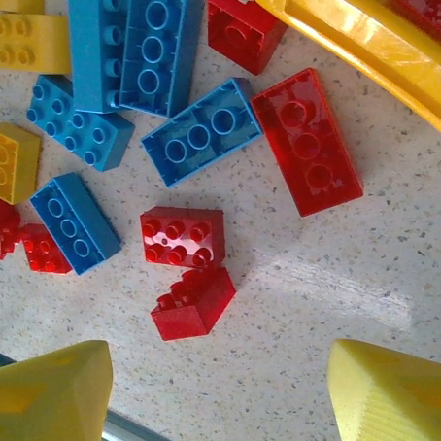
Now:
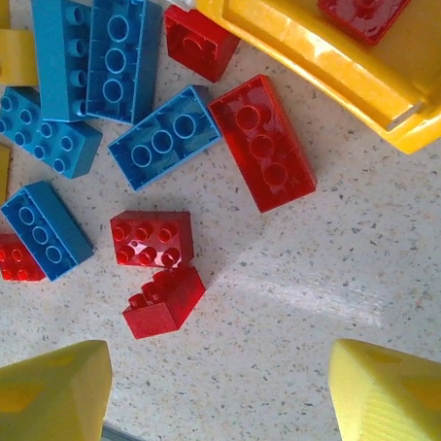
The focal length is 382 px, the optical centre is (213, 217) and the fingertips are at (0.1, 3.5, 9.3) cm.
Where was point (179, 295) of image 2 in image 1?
[209, 297]
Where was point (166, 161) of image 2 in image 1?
[201, 157]
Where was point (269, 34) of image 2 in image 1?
[334, 28]
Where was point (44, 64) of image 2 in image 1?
[78, 52]
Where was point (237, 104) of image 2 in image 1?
[281, 99]
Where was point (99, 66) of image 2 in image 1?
[135, 55]
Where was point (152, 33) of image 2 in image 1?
[192, 21]
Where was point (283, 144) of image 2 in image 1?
[329, 144]
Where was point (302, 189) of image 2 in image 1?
[348, 193]
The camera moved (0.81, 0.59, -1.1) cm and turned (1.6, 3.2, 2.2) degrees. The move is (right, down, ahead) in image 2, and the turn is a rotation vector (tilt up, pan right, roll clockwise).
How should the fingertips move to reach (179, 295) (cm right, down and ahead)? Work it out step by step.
In image 1: (209, 297)
Lens distortion: small
With the camera's turn undone = (209, 297) rotated by (-1.6, -3.2, -2.2) degrees = (191, 309)
Shift in y = 309 - 295 = 14 px
Pixels from centre = 309 - 217 = 92 px
Depth = (focal length · move down - pixels from centre · move ahead) / shift = (382 · 0.59 - 92 · (-1.1)) / 14 = (225.38 - (-101.2)) / 14 = 326.58 / 14 = 23.3 cm
Right of the camera = (x - centre x) · depth / focal length = (179 - 213) · 23.3 / 382 = -2.1 cm
Down from the camera = (y - centre y) · depth / focal length = (295 - 217) · 23.3 / 382 = 4.8 cm
From the fingertips = (right, down, depth) - fingertips = (-2.1, 4.8, 23.3) - (0.1, 3.5, 9.3) = (-2.2, 1.3, 14.0) cm
If I closed now, would that point be between the fingertips? no
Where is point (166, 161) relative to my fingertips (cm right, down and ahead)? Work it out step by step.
In image 1: (201, 157)
Lens distortion: small
With the camera's turn undone = (201, 157) rotated by (-1.6, -3.2, -2.2) degrees = (178, 169)
Shift in x = 178 - 166 = 12 px
Pixels from centre = 178 - 213 = -35 px
Depth = (focal length · move right - pixels from centre · move ahead) / shift = (382 · 0.81 - (-35) · (-1.1)) / 12 = (309.42 - 38.5) / 12 = 270.92 / 12 = 22.6 cm
Right of the camera = (x - centre x) · depth / focal length = (166 - 213) · 22.6 / 382 = -2.8 cm
Down from the camera = (y - centre y) · depth / focal length = (161 - 217) · 22.6 / 382 = -3.3 cm
From the fingertips = (right, down, depth) - fingertips = (-2.8, -3.3, 22.6) - (0.1, 3.5, 9.3) = (-2.9, -6.8, 13.3) cm
If I closed now, would that point be between the fingertips? no
